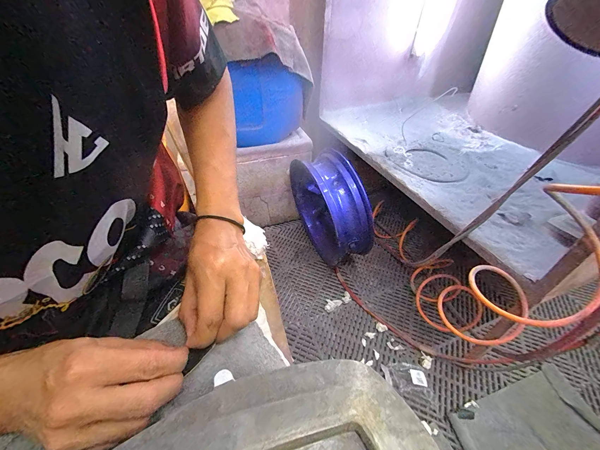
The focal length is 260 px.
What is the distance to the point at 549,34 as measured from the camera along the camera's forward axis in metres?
0.72

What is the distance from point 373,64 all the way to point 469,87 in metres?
0.45

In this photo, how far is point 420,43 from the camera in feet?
3.47

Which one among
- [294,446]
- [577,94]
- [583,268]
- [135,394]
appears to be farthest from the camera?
[577,94]

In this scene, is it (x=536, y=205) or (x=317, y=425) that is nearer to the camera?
(x=317, y=425)

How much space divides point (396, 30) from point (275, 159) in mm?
742

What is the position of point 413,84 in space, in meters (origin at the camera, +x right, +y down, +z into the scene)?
(0.517, -0.643, 1.174)

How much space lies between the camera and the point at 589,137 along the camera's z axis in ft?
1.96

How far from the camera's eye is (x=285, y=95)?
75.6 centimetres

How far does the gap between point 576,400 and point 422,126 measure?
0.92 m

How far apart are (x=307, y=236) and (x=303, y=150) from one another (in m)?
0.32

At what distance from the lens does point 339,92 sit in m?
1.04

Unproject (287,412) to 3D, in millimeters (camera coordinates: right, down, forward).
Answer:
(-7, 102, 139)

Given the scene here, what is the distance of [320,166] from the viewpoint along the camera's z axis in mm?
739

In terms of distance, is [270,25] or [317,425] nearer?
[317,425]

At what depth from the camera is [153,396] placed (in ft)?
0.60

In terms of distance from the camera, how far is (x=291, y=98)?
0.77m

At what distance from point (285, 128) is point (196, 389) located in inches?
30.26

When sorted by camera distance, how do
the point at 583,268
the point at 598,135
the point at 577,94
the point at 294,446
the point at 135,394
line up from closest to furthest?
the point at 294,446 → the point at 135,394 → the point at 583,268 → the point at 598,135 → the point at 577,94

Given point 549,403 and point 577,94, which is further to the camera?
point 577,94

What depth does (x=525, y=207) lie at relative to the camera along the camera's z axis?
622 millimetres

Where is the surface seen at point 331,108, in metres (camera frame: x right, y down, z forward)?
(0.131, -0.479, 1.054)

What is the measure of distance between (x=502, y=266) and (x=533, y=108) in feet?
2.42
